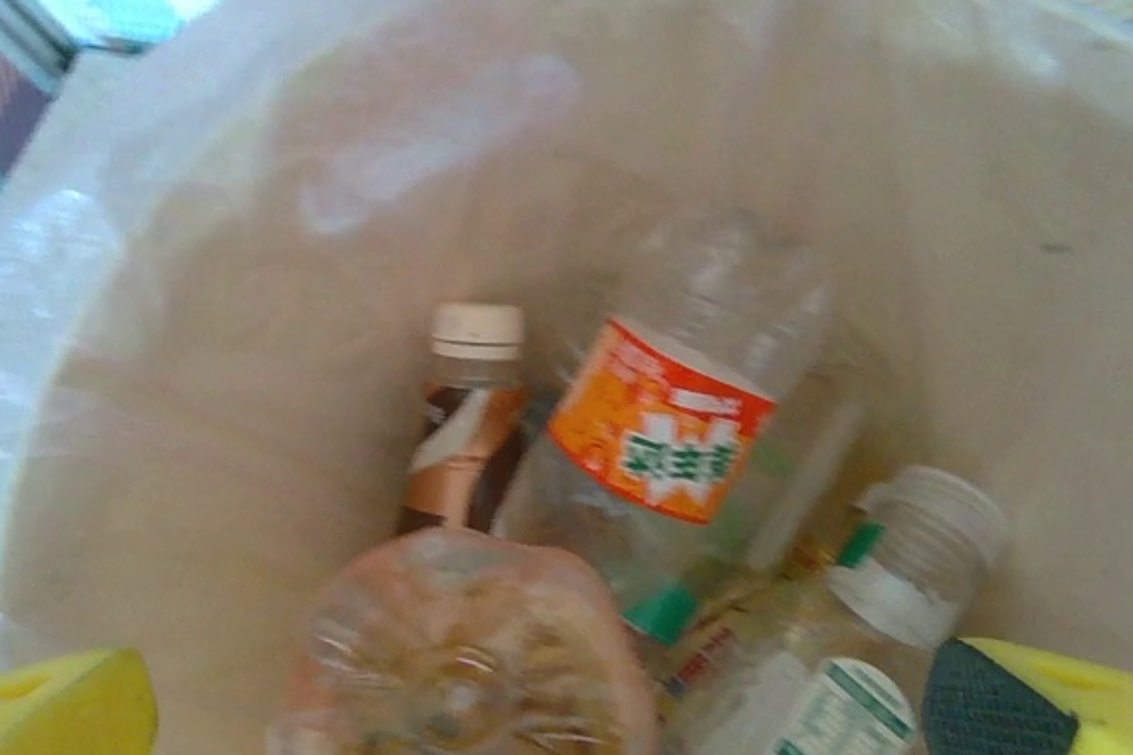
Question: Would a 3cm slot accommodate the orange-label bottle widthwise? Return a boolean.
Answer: false

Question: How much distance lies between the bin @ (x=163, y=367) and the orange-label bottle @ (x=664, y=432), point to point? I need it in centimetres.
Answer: 13.4cm

